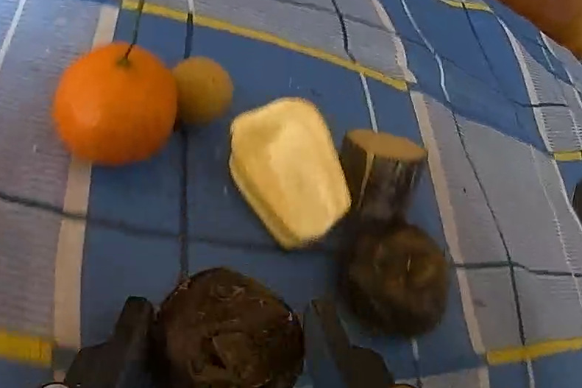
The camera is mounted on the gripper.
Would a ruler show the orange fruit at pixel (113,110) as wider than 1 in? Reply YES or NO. YES
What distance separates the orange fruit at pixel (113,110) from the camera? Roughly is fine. About 5 in
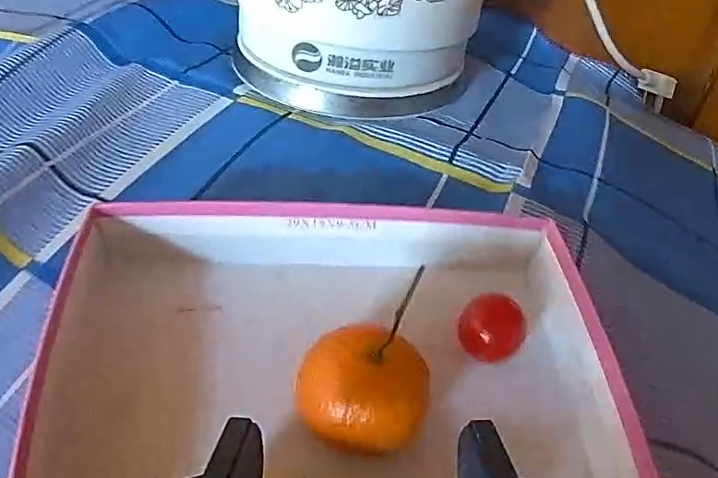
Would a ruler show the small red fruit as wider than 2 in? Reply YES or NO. NO
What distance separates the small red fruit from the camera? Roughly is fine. About 8 in
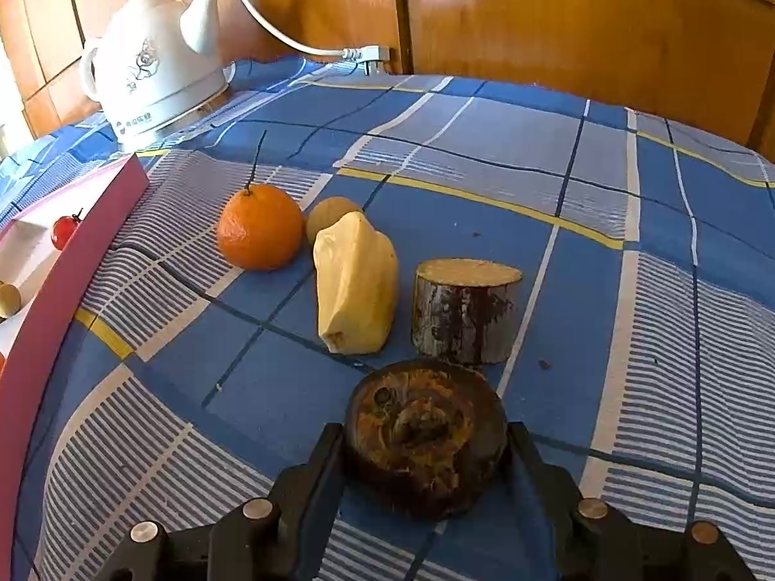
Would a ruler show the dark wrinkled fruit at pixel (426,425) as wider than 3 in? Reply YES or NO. NO
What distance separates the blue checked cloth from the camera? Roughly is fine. About 5 in
